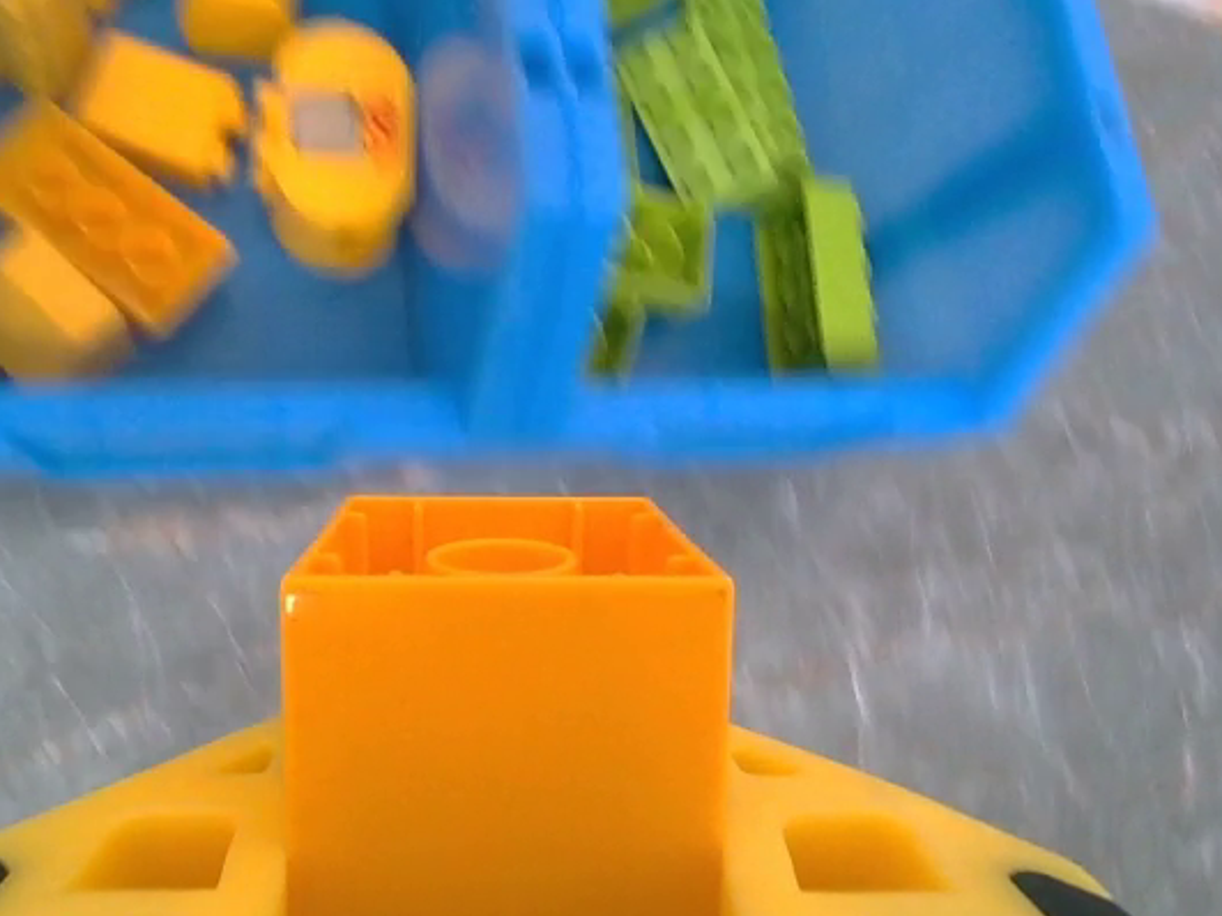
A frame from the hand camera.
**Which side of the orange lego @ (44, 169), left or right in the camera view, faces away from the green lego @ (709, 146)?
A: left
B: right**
A: left

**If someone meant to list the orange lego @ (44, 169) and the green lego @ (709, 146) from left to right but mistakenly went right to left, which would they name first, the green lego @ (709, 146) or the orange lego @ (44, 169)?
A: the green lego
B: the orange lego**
A: the green lego

